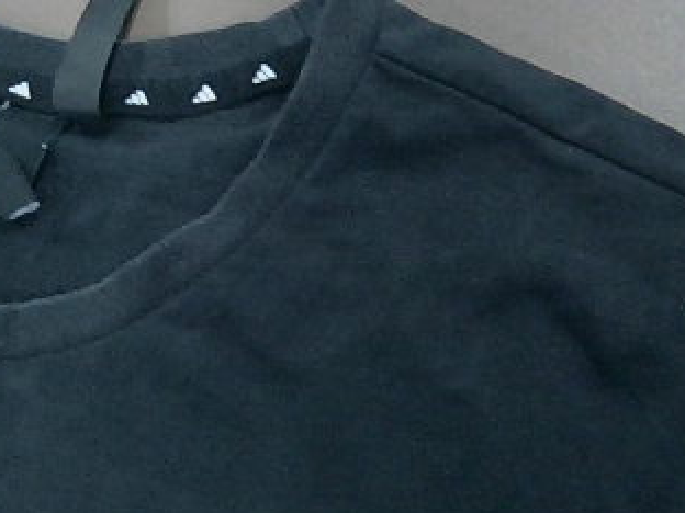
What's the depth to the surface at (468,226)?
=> It's roughly 26 centimetres from the lens.
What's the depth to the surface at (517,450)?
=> It's roughly 23 centimetres from the lens.
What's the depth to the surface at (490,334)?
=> It's roughly 25 centimetres from the lens.
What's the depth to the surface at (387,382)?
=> It's roughly 25 centimetres from the lens.
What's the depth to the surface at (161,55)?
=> It's roughly 29 centimetres from the lens.
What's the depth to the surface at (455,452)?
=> It's roughly 24 centimetres from the lens.
